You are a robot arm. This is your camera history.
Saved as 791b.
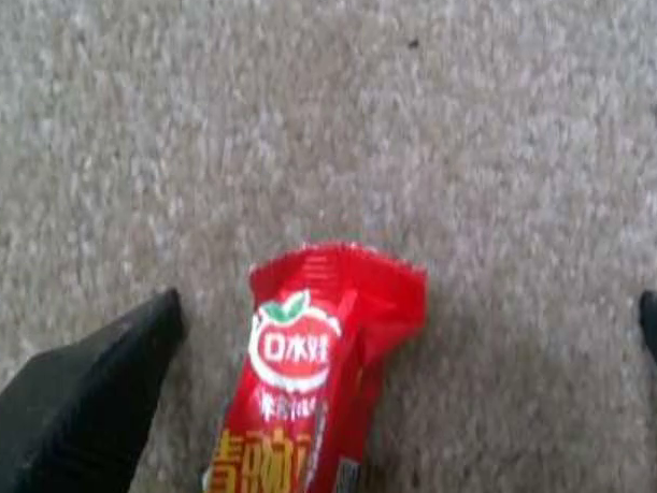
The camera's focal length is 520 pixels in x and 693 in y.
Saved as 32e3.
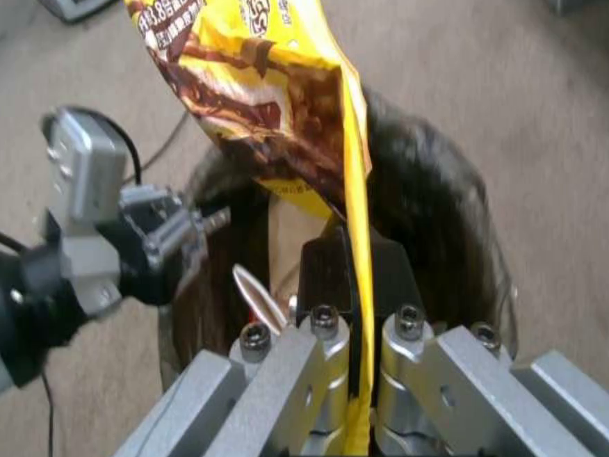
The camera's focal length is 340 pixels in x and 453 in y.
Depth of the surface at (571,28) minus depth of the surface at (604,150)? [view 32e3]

By about 3.4 inches.

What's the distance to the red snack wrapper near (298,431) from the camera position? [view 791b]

Depth: 4.2 inches.

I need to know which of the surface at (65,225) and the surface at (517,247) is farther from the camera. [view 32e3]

The surface at (517,247) is deeper.

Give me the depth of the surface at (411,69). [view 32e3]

I'd say 27.0 inches.

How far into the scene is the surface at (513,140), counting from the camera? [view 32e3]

Roughly 22.3 inches from the viewpoint.

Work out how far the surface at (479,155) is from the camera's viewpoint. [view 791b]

Its depth is about 5.2 inches.

